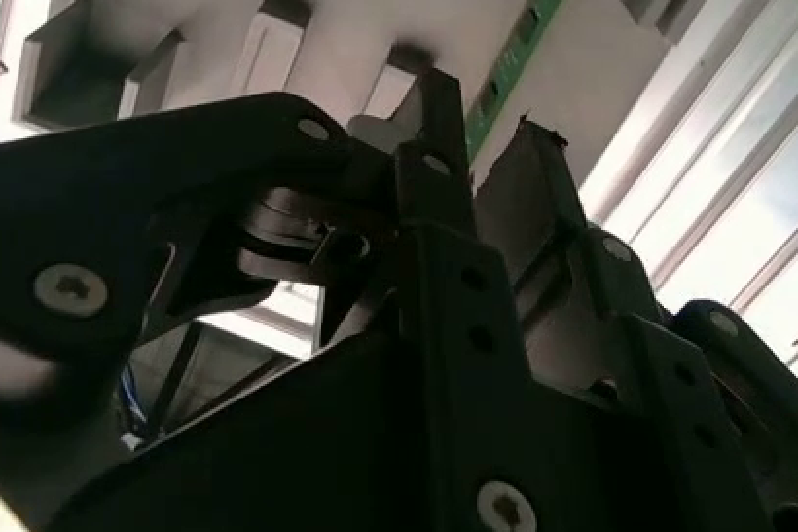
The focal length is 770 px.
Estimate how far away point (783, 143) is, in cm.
29.4
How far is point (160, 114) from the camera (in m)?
0.102
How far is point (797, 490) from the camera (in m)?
0.101
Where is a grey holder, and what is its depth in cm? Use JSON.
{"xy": [72, 84], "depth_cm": 27.2}
